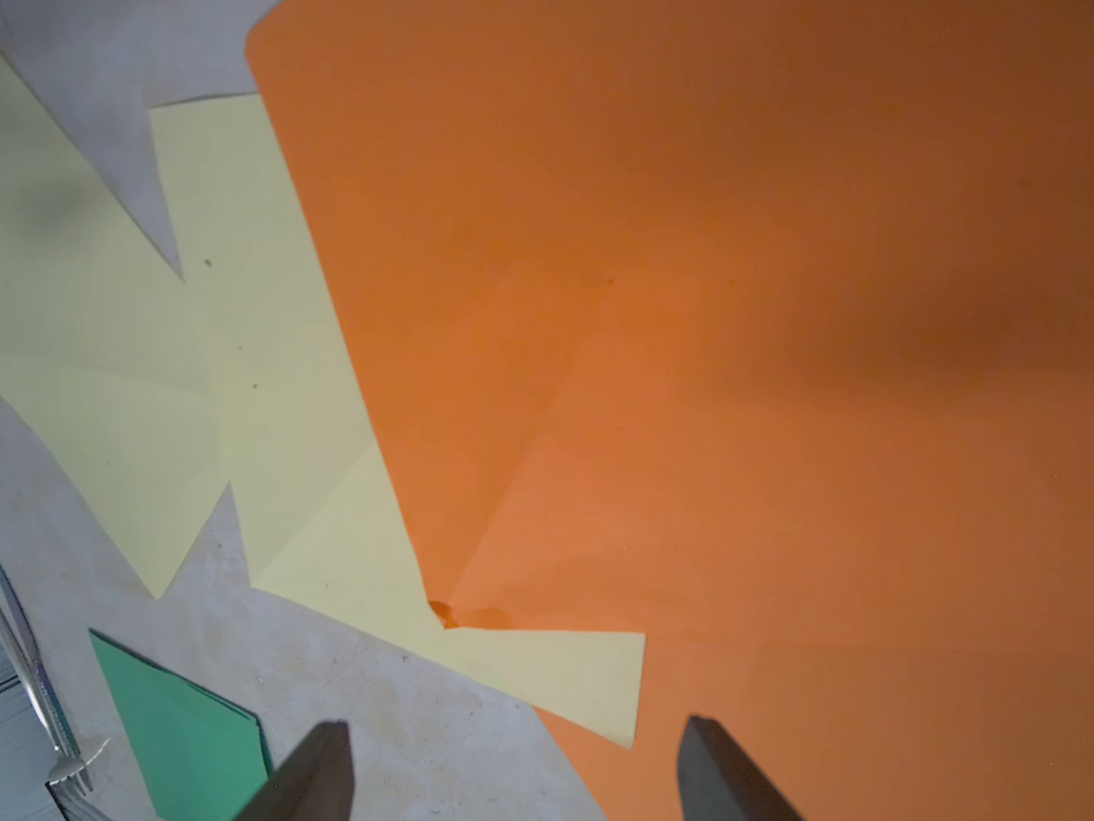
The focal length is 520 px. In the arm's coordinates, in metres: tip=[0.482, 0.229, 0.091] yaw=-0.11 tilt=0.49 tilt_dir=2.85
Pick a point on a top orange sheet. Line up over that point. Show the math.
Top orange sheet: pixel (795, 370)
Going straight down, the gripper lands at: (637, 527)
Error right in the picture ~ 0.033 m
Error up in the picture ~ 0.050 m
Picture right, in the arm's axes = (cos(yaw), sin(yaw)) = (cos(-0.11), sin(-0.11)) = (0.994, -0.110)
Picture up, in the arm's axes = (-sin(yaw), cos(yaw)) = (0.110, 0.994)
Move = error right * picture right + error up * picture up = 0.033 * (0.994, -0.110) + 0.050 * (0.110, 0.994) = (0.038, 0.046) m
Target = tip + move = (0.482, 0.229) + (0.038, 0.046) = (0.520, 0.275) m
Distance to move = sqrt(0.038**2 + 0.046**2) = 0.060 m
Lined up to begin with (within 0.02 m)? 0.060 >= 0.02, so no
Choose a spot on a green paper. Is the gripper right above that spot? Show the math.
Green paper: pixel (198, 740)
Going straight down, the gripper lands at: (637, 527)
Error right in the picture ~ -0.298 m
Error up in the picture ~ -0.249 m
Picture right, in the arm's axes = (cos(yaw), sin(yaw)) = (cos(-0.11), sin(-0.11)) = (0.994, -0.110)
Picture up, in the arm's axes = (-sin(yaw), cos(yaw)) = (0.110, 0.994)
Move = error right * picture right + error up * picture up = -0.298 * (0.994, -0.110) + (-0.249) * (0.110, 0.994) = (-0.324, -0.215) m
Target = tip + move = (0.482, 0.229) + (-0.324, -0.215) = (0.158, 0.014) m
Distance to move = sqrt((-0.324)**2 + (-0.215)**2) = 0.389 m
Lined up (within 0.02 m)? 0.389 >= 0.02, so no
